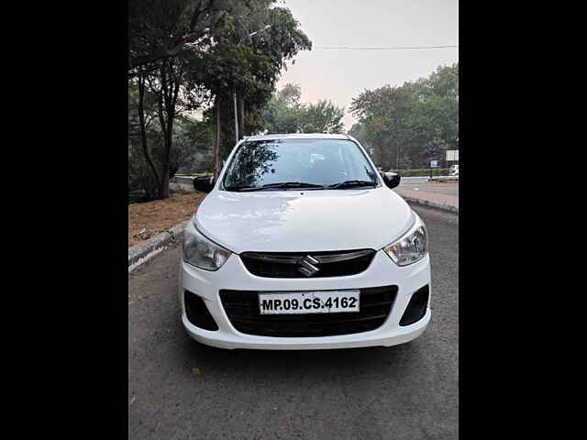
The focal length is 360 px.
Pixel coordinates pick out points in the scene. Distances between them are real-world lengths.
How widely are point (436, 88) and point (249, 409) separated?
5852 centimetres

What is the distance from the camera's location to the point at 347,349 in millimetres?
2281

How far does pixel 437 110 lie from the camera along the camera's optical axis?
44.7 meters

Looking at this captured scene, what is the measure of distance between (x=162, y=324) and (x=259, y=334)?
1.18 m

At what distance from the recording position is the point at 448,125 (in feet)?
146

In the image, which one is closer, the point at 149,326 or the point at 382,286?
the point at 382,286

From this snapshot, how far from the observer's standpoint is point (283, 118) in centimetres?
4800

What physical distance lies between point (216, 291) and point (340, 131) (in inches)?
1970

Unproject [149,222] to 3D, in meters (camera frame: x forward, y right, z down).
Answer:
(6.57, -2.63, 0.04)

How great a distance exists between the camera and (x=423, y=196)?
1138 centimetres

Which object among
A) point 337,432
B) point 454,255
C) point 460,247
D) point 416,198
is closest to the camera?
point 460,247

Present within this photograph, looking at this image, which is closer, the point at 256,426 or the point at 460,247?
the point at 460,247

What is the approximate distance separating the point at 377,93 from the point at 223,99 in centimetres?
4104

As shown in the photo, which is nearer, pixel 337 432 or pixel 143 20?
pixel 337 432

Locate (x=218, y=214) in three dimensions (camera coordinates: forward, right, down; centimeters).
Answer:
(231, -48, -4)

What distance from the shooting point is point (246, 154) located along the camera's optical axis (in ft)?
11.0

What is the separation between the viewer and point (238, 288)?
1.87m

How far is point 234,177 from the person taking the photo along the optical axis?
307 cm

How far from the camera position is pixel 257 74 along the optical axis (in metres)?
12.2

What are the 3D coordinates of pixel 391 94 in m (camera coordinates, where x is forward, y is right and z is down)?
(48.38, 13.10, -16.79)

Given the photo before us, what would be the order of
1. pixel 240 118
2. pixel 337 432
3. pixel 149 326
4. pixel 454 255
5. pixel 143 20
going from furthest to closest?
pixel 240 118
pixel 143 20
pixel 454 255
pixel 149 326
pixel 337 432

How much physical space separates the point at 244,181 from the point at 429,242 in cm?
336

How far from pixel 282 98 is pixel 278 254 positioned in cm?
6394
